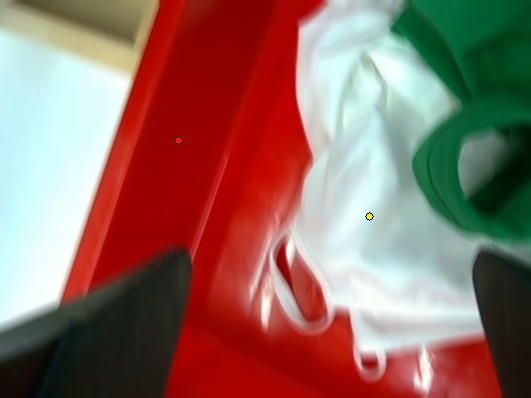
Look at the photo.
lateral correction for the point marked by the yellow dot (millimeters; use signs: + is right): 18
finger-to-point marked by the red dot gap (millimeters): 137
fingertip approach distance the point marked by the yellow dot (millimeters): 62
